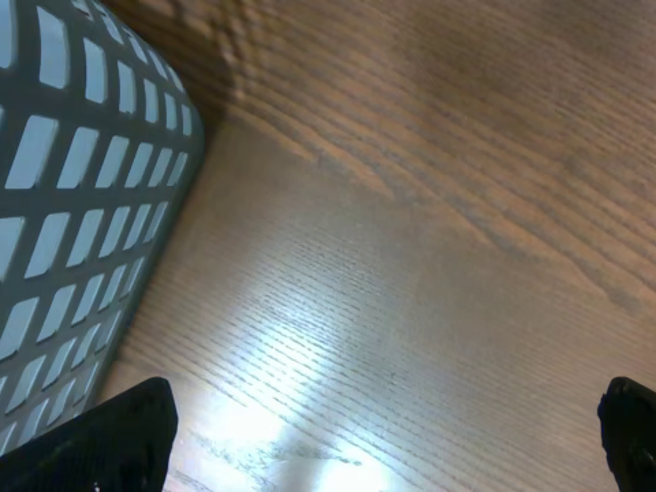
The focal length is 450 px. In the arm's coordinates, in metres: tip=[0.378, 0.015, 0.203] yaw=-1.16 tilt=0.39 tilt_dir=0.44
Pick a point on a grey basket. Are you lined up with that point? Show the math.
Grey basket: pixel (74, 134)
Going straight down, the gripper lands at: (385, 274)
Gap right in the picture: about -0.109 m
Gap up in the picture: about 0.067 m
Picture right, in the arm's axes = (cos(yaw), sin(yaw)) = (cos(-1.16), sin(-1.16)) = (0.399, -0.917)
Picture up, in the arm's axes = (-sin(yaw), cos(yaw)) = (0.917, 0.399)
Move = gap right * picture right + gap up * picture up = -0.109 * (0.399, -0.917) + 0.067 * (0.917, 0.399) = (0.018, 0.127) m
New position = tip + move = (0.378, 0.015) + (0.018, 0.127) = (0.396, 0.142) m
Length of the move = sqrt(0.018^2 + 0.127^2) = 0.128 m
Lined up (within 0.02 m)? 0.128 >= 0.02, so no
